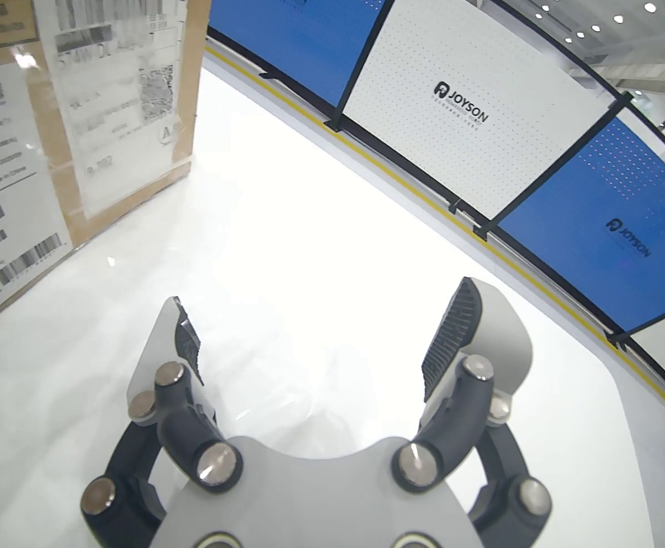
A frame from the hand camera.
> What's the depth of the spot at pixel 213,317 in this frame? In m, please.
0.161 meters
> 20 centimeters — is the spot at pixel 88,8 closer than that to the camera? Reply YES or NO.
YES
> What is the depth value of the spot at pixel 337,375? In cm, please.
17.2 centimeters
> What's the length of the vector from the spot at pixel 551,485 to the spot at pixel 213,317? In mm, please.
266 millimeters
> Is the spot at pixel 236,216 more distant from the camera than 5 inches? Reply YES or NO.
YES
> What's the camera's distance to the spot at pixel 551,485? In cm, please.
18.7 centimeters
